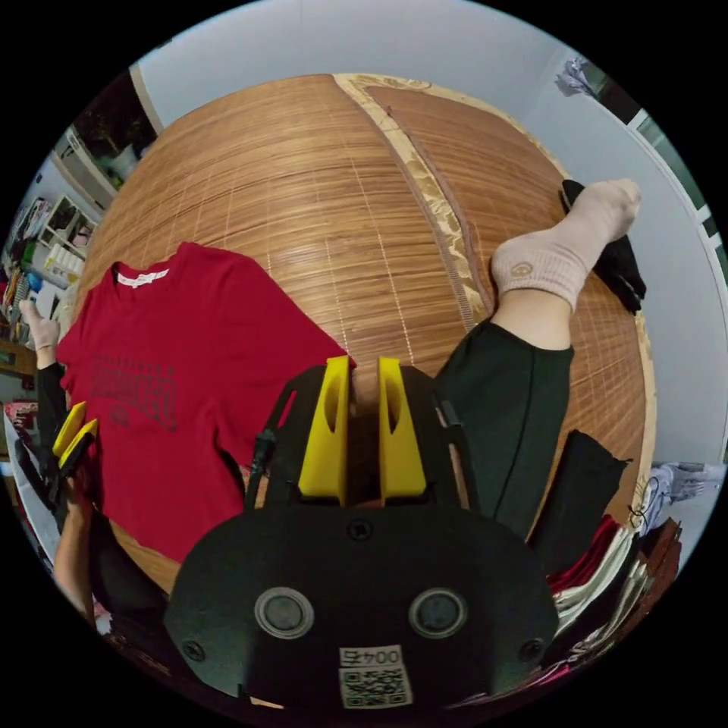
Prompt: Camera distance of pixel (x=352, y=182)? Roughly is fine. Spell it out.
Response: twenty-eight centimetres

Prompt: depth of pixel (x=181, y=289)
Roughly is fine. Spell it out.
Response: twenty-four centimetres

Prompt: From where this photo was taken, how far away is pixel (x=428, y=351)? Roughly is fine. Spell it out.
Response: twenty-six centimetres

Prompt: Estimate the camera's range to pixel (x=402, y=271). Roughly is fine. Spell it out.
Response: twenty-seven centimetres

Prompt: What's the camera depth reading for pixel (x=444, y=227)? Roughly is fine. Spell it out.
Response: twenty-eight centimetres

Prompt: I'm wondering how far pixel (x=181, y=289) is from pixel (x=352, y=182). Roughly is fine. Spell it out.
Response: thirty-three centimetres

